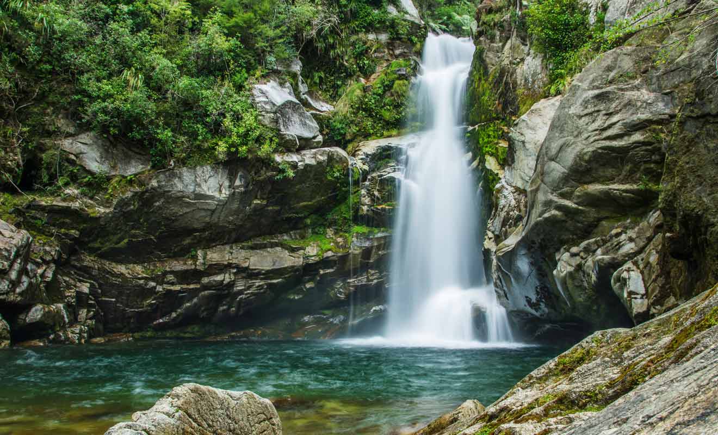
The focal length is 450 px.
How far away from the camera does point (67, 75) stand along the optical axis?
15938 millimetres

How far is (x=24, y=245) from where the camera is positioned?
13.2 m

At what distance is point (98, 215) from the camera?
1482 centimetres

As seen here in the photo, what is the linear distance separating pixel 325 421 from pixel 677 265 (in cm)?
690

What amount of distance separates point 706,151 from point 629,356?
4.94m

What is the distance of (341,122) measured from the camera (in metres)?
20.8

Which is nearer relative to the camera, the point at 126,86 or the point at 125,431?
the point at 125,431

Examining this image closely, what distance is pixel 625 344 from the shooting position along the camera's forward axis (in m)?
4.24

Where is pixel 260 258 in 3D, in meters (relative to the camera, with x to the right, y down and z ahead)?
(-3.85, 1.59, 17.55)

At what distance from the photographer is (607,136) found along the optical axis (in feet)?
32.7

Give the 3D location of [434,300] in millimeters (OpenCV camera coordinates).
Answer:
(2940, 3238, 17484)

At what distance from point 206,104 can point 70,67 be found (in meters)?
4.69

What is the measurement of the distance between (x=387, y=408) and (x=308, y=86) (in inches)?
714

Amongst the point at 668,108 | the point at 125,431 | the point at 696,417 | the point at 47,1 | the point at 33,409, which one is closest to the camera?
the point at 696,417

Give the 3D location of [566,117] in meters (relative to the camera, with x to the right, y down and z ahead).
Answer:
(5.03, -2.42, 10.87)

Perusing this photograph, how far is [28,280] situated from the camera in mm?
13391

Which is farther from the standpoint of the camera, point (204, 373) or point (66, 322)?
point (66, 322)

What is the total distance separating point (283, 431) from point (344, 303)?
12199 mm

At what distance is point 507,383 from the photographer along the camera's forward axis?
9.48 metres

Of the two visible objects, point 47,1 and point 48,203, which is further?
point 47,1

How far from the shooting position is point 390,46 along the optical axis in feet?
80.2

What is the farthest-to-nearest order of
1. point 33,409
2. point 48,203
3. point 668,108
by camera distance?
point 48,203
point 668,108
point 33,409

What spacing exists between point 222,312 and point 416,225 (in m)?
8.51
